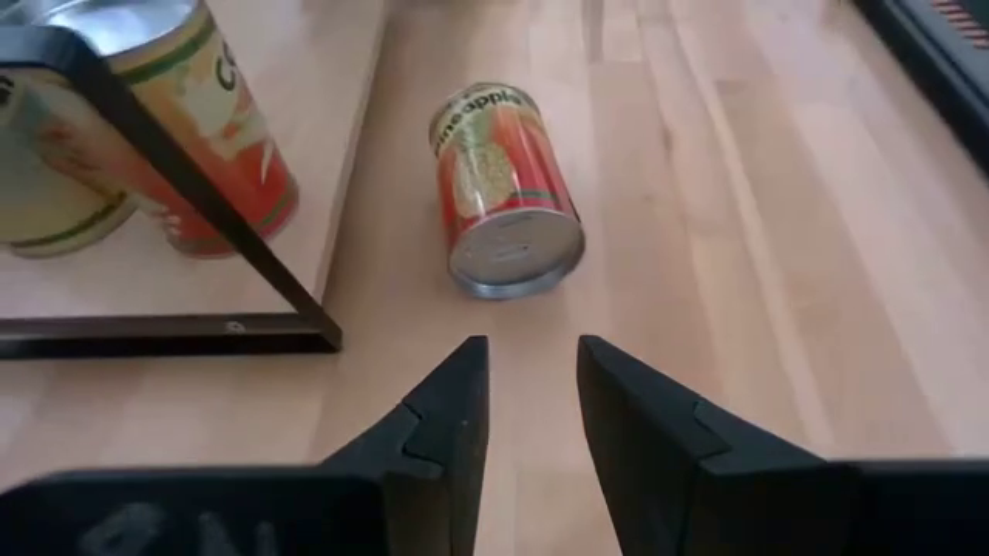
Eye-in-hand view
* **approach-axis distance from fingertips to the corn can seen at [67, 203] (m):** 0.125
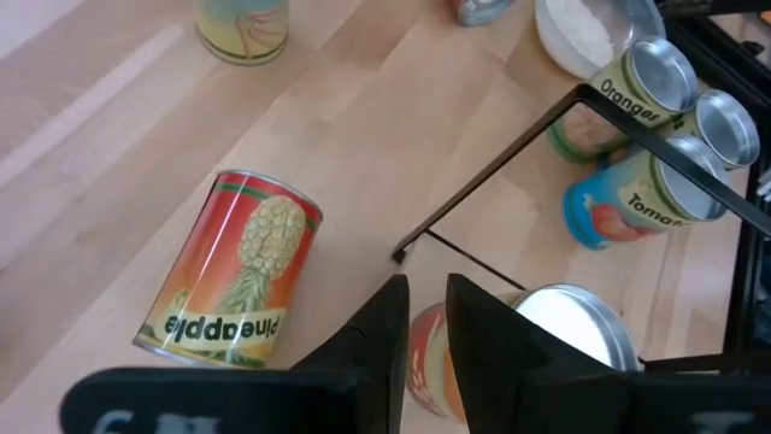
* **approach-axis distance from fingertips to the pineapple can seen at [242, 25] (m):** 0.197
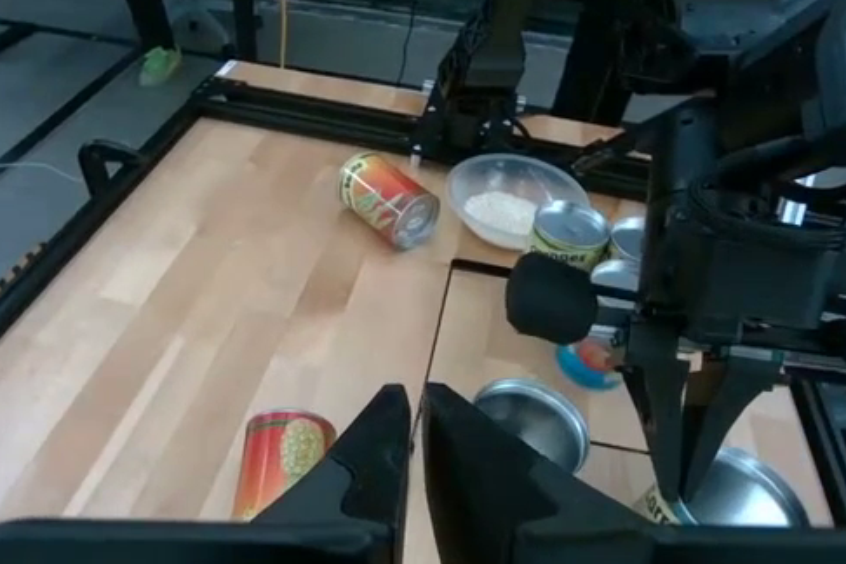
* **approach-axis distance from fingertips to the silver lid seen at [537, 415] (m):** 0.183
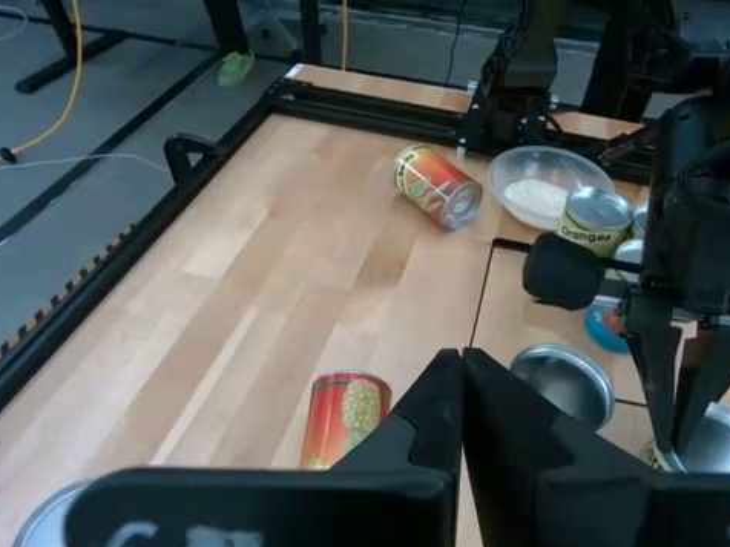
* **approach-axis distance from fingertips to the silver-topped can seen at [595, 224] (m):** 0.391
